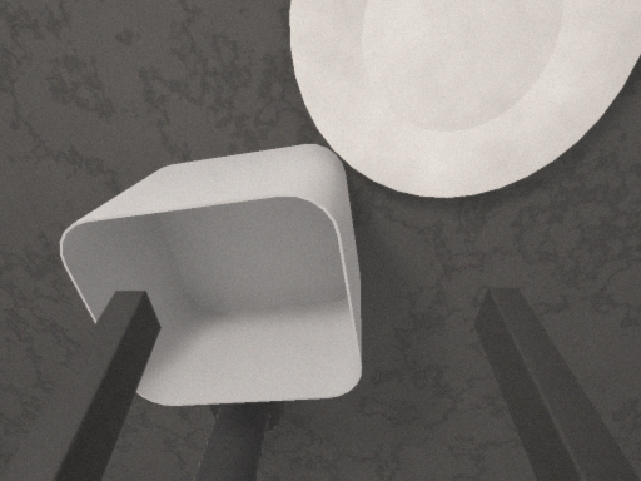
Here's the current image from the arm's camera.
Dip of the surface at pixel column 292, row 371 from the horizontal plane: 90 deg
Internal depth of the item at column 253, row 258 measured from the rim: 117 mm
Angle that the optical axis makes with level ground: 62 deg
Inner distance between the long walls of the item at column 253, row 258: 158 mm
